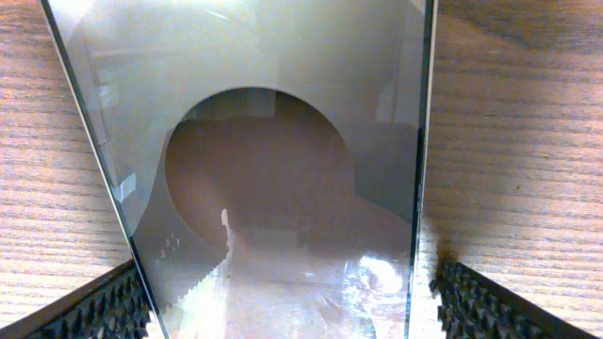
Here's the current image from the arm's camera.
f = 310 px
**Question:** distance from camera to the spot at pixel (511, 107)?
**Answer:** The spot at pixel (511, 107) sits about 7.4cm away.

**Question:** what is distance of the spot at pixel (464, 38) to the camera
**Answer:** Somewhere near 6.8cm.

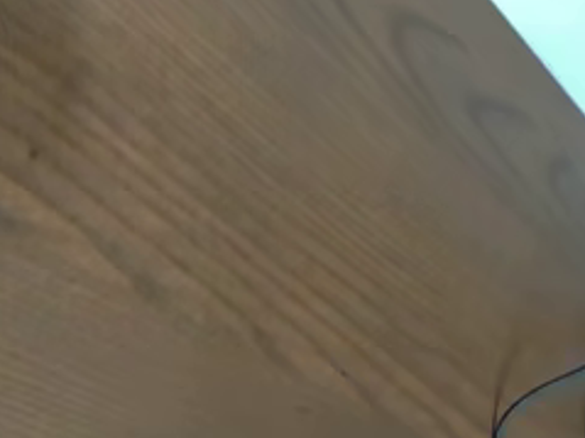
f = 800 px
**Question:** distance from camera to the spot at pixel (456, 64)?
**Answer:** The spot at pixel (456, 64) sits about 59.5cm away.

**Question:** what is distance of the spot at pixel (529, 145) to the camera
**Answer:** Somewhere near 67.5cm.

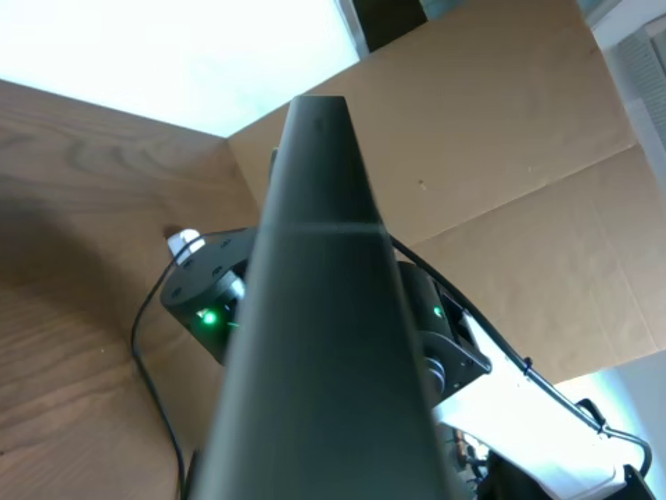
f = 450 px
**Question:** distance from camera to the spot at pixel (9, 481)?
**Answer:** The spot at pixel (9, 481) sits about 31.8cm away.

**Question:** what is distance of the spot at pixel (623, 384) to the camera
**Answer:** Somewhere near 316.9cm.

